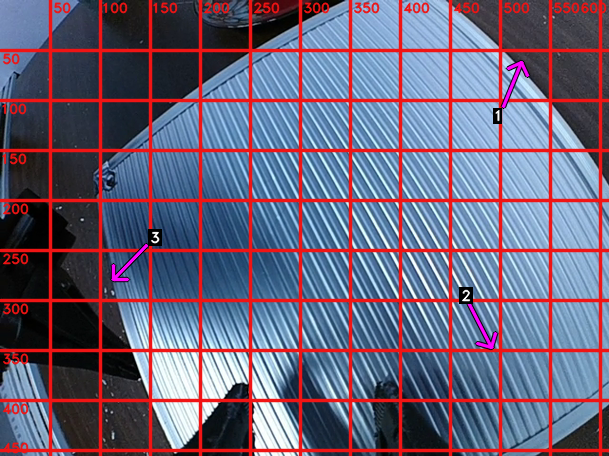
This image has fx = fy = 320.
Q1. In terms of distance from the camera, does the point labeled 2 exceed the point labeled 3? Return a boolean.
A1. False

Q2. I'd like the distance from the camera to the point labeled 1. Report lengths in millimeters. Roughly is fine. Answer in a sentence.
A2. The point labeled 1 lies at roughly 158 millimetres from the camera.

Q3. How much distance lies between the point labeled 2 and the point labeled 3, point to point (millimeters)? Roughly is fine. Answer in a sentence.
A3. In the real scene, the point labeled 2 and the point labeled 3 are separated by 158 millimetres, point to point.

